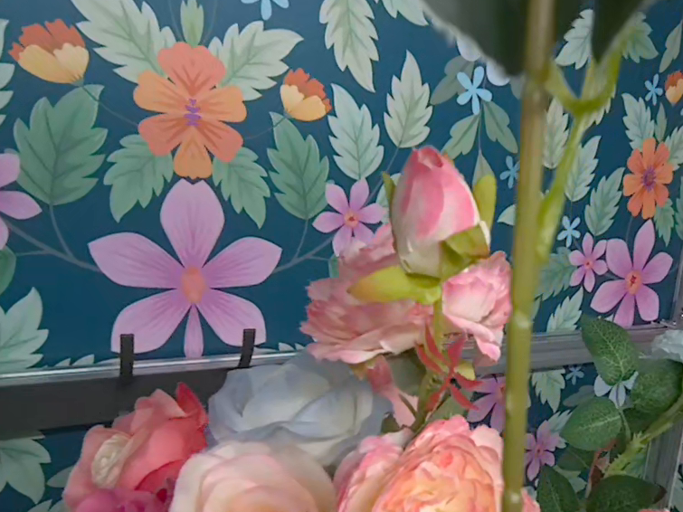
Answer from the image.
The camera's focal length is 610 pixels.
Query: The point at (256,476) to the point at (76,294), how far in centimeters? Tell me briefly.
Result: Straight line: 31.1 centimetres.
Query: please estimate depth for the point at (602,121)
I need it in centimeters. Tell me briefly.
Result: The depth is 63.5 centimetres.
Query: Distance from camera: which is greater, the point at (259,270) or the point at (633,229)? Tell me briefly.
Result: The point at (633,229) is further.
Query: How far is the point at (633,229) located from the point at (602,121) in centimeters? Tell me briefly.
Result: About 13.4 centimetres.
